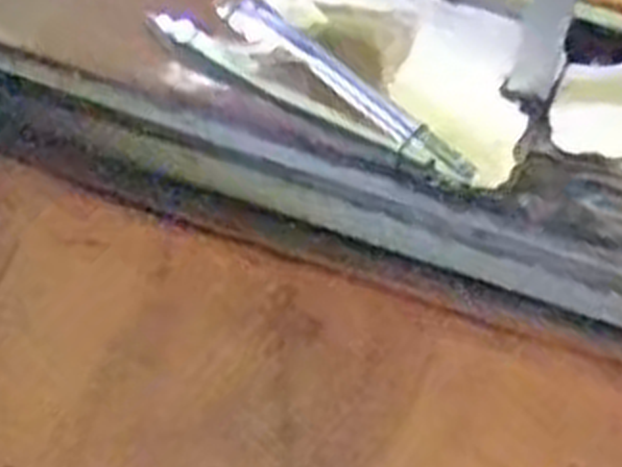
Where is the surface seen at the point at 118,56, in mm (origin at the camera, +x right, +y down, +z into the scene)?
(-111, -101, 761)

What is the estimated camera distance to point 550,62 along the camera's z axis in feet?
2.447

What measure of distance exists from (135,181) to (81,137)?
0.137ft

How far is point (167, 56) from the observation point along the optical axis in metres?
0.755

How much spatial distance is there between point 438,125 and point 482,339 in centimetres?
13.1

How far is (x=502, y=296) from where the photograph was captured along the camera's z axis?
715 mm

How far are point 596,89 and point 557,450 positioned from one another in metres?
0.233

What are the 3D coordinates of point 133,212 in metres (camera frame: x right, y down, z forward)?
(-0.099, -0.012, 0.738)

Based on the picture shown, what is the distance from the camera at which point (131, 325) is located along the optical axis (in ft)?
2.246

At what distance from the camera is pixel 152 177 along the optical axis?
0.750m

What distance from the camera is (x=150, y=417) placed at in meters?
0.643

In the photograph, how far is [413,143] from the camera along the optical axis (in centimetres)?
71.0

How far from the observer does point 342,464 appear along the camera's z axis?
63.8 cm

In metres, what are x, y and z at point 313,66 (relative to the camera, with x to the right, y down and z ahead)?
(0.001, -0.094, 0.750)

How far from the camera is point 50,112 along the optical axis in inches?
29.89

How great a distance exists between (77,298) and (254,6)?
0.206 metres
